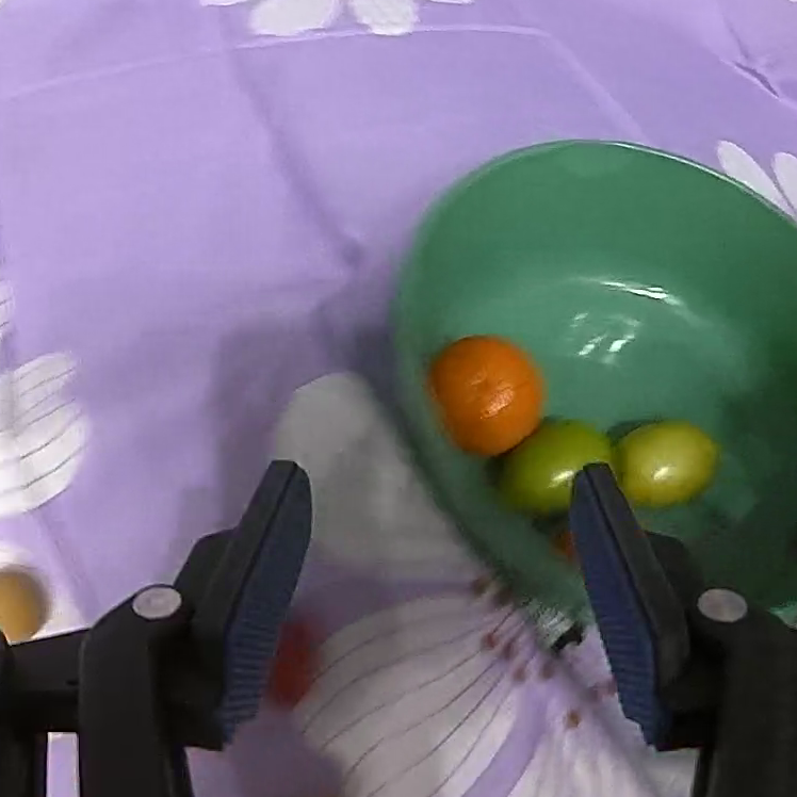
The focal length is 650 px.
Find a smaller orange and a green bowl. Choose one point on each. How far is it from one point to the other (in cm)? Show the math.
Smaller orange: at (485, 384), depth ≈ 23.1 cm
Green bowl: at (656, 288), depth ≈ 30.9 cm
Difference in the image plane ≈ 9.6 cm
Depth difference = 30.9 - 23.1 = 7.8 cm
Total distance = √(difference in the image plane² + depth difference²) = √(9.6² + 7.8²) = 12.4 cm
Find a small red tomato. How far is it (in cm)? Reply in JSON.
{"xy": [295, 653], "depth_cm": 19.3}
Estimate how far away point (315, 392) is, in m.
0.223
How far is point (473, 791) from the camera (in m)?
0.170
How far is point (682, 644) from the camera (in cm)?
7.0
